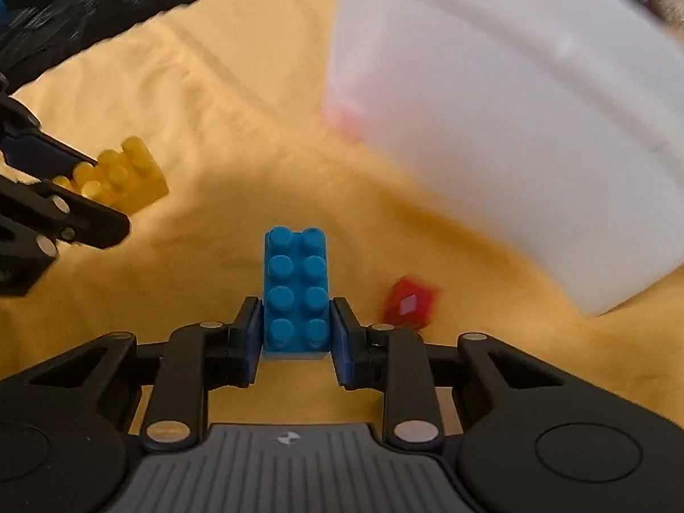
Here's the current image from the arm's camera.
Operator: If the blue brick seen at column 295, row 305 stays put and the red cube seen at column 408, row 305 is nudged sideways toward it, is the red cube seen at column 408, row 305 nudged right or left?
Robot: Left.
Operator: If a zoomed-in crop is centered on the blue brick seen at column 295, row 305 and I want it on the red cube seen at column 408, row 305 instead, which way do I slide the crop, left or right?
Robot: Right.
